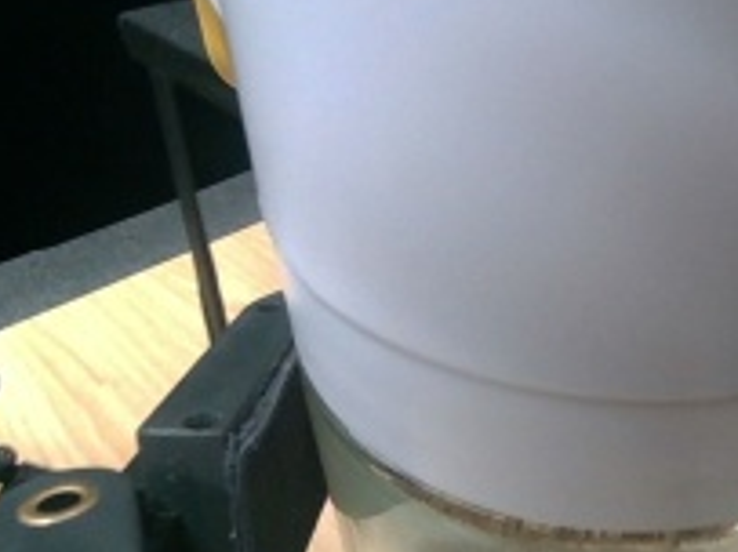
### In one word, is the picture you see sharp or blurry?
Blurry

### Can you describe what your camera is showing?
A large, smooth, pale whitish object fills much of the view beside a black gripper finger, with a light wooden surface and a dark background behind.

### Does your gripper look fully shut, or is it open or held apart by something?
It isn't fully shut, as a large pale object is right up against the black finger pad.

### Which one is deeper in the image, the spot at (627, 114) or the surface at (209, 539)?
The surface at (209, 539) is further.

